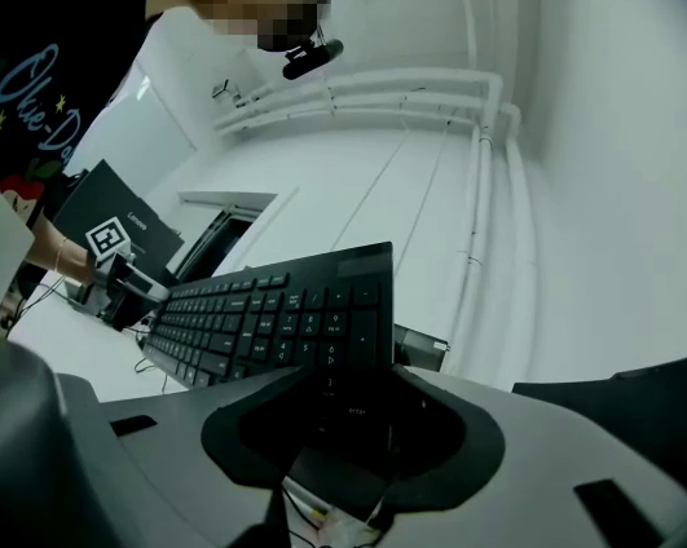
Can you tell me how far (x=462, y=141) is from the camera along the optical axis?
107.4 centimetres

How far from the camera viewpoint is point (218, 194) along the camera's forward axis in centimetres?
161.0

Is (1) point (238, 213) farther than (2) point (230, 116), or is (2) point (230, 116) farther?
(2) point (230, 116)

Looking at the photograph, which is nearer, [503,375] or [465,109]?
[503,375]

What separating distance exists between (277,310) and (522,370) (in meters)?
0.594

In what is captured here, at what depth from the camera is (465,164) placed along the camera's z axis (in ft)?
3.096

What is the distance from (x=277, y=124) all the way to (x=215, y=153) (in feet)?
3.410

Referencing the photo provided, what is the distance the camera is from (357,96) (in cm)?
124.6

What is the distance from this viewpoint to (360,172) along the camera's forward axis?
1115mm

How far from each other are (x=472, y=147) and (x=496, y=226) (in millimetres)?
579

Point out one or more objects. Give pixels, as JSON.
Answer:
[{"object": "keyboard", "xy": [265, 318]}]

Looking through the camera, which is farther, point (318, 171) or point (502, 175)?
point (318, 171)

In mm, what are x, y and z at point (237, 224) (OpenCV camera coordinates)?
(-925, -430, 1576)

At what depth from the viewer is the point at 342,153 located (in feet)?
4.309

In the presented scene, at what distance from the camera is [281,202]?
1.127m

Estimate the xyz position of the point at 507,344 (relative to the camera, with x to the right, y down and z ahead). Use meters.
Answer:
(0.449, 0.197, 0.424)

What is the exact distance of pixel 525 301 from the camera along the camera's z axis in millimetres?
444

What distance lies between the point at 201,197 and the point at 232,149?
1002 mm
